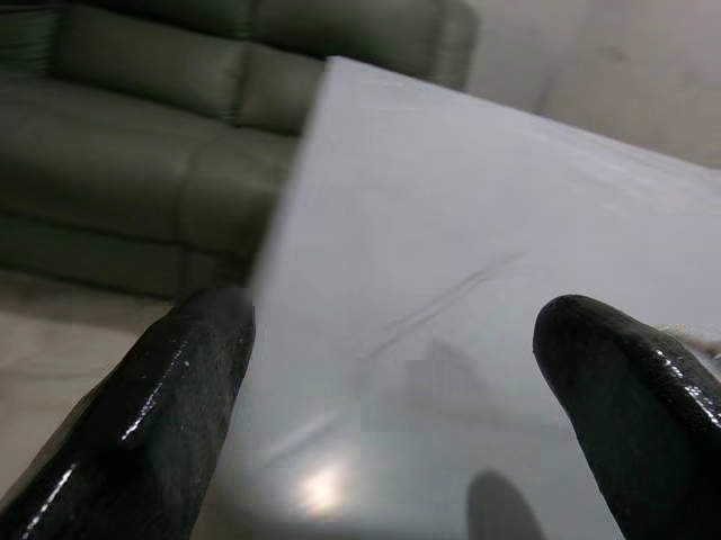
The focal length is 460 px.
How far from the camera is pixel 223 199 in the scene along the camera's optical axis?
34.91 inches

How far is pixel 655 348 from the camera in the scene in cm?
7.0

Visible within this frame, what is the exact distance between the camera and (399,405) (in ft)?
0.43

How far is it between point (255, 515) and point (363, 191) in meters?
0.20

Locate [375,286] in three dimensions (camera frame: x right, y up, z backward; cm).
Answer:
(0.4, -0.7, -18.2)

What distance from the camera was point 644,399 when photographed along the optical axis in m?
0.07

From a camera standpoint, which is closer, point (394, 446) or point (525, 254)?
point (394, 446)

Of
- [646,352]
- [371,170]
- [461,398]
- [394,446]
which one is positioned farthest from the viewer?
[371,170]

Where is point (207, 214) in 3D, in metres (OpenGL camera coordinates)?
(-0.311, 0.108, -0.890)

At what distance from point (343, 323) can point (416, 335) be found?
1.05 inches

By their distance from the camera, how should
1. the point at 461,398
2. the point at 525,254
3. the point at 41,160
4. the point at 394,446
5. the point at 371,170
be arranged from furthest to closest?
the point at 41,160 → the point at 371,170 → the point at 525,254 → the point at 461,398 → the point at 394,446

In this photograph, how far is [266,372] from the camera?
12.7cm

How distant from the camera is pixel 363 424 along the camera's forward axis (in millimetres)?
122

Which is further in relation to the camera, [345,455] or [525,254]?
[525,254]

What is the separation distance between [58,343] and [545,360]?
1089 millimetres

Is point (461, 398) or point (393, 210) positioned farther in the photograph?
point (393, 210)

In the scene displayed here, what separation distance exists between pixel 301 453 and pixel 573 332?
68 mm

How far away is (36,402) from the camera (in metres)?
0.83

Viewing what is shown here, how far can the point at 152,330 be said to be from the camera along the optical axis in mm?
73

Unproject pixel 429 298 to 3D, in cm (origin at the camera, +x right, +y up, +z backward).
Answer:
(2.6, -1.2, -18.6)

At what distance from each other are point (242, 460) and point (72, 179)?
36.72 inches

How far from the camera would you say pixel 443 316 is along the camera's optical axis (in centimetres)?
17.7
